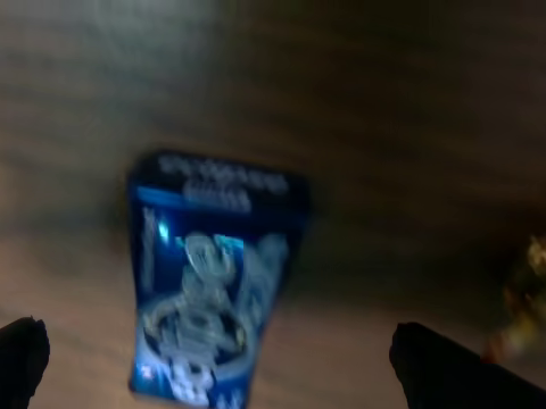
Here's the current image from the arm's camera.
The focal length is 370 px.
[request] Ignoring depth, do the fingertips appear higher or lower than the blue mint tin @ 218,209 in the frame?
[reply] Lower.
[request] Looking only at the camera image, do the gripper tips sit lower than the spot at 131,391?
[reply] No.
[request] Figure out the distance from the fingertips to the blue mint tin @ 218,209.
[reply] 0.036 m.
